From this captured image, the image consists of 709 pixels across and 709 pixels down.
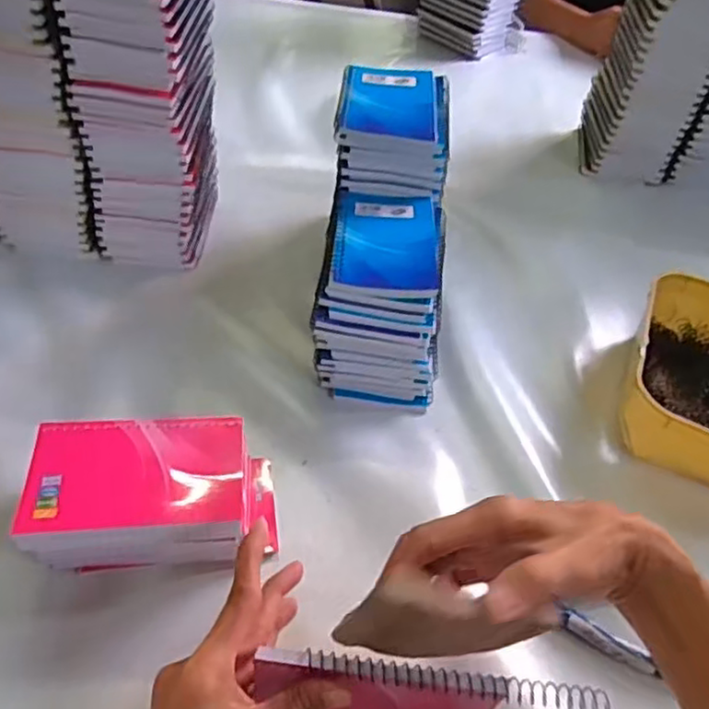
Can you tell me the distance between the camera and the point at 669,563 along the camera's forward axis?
34.0cm

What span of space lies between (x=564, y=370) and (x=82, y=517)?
0.435 m

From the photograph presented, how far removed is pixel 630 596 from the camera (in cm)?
35.1

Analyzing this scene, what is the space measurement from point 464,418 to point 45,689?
356mm

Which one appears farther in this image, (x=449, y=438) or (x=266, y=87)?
(x=266, y=87)

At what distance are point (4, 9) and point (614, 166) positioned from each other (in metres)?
0.707

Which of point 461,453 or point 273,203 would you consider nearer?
point 461,453

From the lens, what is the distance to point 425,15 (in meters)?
1.141

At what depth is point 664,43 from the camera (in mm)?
752

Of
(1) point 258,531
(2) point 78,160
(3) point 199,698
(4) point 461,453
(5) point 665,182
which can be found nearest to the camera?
(3) point 199,698

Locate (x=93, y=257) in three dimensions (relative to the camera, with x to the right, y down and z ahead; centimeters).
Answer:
(-26.3, -9.8, 66.9)

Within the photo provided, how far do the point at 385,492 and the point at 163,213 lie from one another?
337 mm

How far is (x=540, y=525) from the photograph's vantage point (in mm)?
340

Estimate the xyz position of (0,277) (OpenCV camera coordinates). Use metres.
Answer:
(-0.340, -0.074, 0.637)

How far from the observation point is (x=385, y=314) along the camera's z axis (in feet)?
1.649

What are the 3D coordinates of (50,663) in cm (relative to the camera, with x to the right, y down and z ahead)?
(-18.4, 18.7, 40.1)

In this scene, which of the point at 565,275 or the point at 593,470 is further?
the point at 565,275

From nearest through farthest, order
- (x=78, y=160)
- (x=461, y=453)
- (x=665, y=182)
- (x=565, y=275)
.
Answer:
(x=461, y=453) < (x=78, y=160) < (x=565, y=275) < (x=665, y=182)

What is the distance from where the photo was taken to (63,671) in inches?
15.72

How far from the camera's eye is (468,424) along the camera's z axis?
0.560 meters

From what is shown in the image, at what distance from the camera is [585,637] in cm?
43.7

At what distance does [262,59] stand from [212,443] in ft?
2.709

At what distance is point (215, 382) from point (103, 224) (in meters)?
0.206
